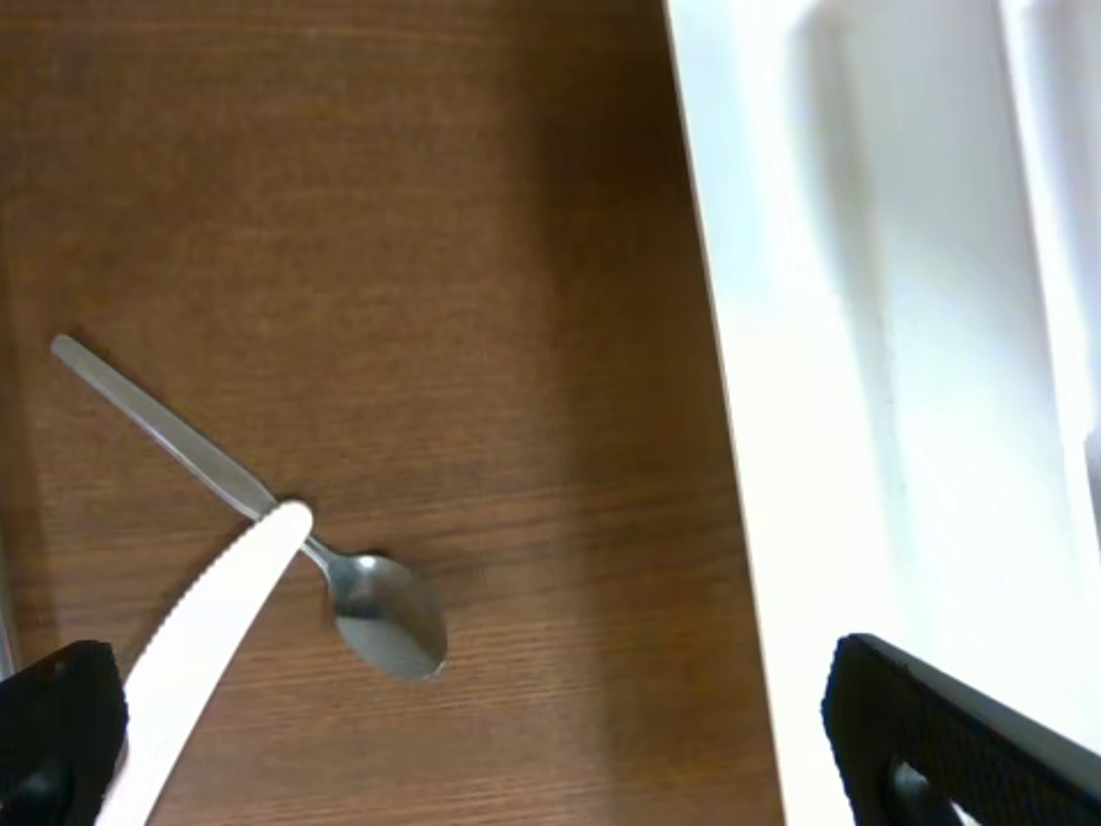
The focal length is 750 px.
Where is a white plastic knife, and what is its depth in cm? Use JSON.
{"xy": [180, 668], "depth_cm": 20.9}
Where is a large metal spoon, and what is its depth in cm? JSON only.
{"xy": [388, 611], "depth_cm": 21.4}
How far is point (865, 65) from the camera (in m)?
0.23
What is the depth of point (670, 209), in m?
0.23
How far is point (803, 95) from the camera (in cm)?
23.5
